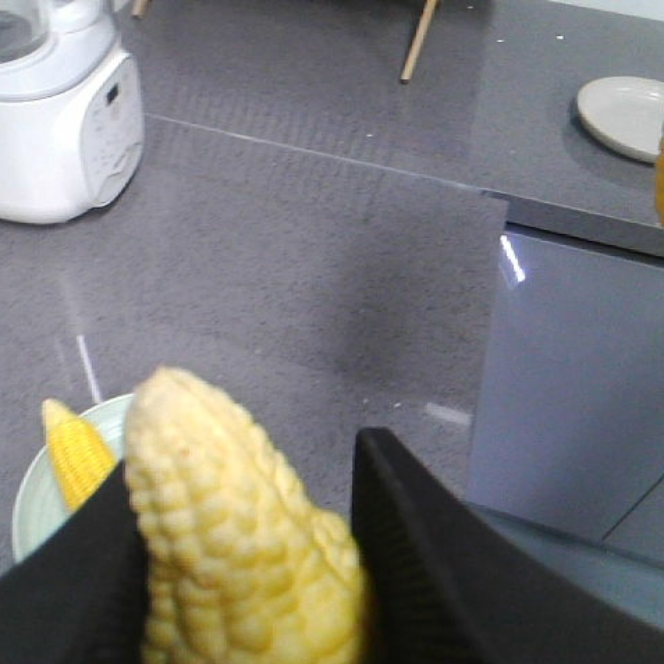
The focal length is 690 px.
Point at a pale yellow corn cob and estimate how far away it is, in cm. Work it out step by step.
Position in the image: (84, 460)
Edge pixels: (51, 458), (102, 440)
Apparent span = √((102 − 51)² + (458 − 440)²) = 54 px
Physical span ≈ 3.9 cm
Depth = focal length × physical span ÷ apparent span = 690 × 3.9 ÷ 54 = 49.8 cm
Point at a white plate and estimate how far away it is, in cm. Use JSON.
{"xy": [621, 110], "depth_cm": 96.6}
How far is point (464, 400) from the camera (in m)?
0.630
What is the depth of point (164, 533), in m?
0.088
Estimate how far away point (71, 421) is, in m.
0.534
